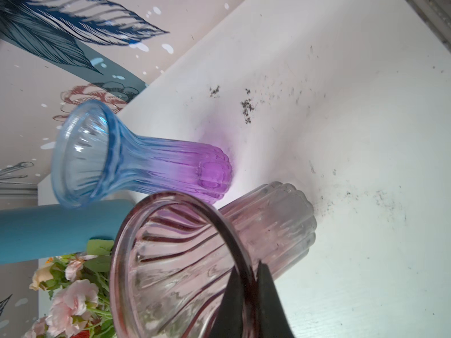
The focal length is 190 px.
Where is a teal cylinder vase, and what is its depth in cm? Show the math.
Location: (26, 234)
Edges: (51, 205), (58, 255)
Apparent size = √((58 − 51)² + (255 − 205)²) = 50 px
True size ≈ 8.2 cm
Distance from the camera = focal length × true size ÷ apparent size = 190 × 8.2 ÷ 50 = 31.2 cm
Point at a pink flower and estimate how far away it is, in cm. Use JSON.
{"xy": [69, 314], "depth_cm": 32.3}
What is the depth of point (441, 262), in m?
0.23
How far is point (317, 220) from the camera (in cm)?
29.1
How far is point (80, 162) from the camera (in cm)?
20.8
